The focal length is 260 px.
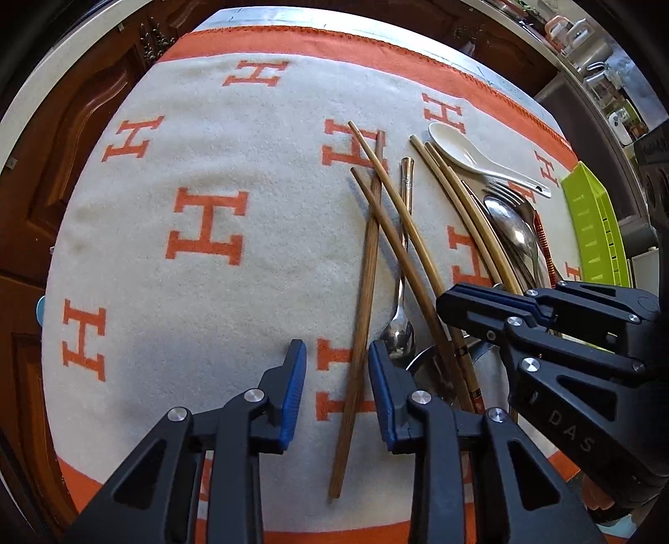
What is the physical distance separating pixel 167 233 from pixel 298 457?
0.145 meters

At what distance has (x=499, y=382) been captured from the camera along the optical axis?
147 millimetres

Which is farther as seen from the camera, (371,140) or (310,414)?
(371,140)

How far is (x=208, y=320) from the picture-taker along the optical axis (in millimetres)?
121

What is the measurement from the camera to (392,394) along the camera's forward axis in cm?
8.0

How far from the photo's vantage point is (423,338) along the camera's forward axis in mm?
141

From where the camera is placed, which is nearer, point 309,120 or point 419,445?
point 419,445

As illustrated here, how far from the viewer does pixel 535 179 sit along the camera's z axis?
0.204 metres

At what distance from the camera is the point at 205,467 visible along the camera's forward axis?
10.2 cm

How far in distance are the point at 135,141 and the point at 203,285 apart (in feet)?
0.439

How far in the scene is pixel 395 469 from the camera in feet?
0.403

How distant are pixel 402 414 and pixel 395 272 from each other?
89 mm

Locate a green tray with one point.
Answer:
(594, 234)

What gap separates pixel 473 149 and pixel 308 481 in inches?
10.62

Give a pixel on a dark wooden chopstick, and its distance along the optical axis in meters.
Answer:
[360, 335], 0.133 meters

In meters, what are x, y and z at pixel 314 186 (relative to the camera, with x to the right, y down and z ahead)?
(-0.011, -0.058, 0.146)

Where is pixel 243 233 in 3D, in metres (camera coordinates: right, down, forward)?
(-0.048, -0.027, 0.132)

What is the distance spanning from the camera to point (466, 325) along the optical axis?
113mm

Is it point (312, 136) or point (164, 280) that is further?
point (312, 136)

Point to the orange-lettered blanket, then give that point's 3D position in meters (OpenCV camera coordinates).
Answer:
[188,293], at (-0.076, 0.005, 0.121)
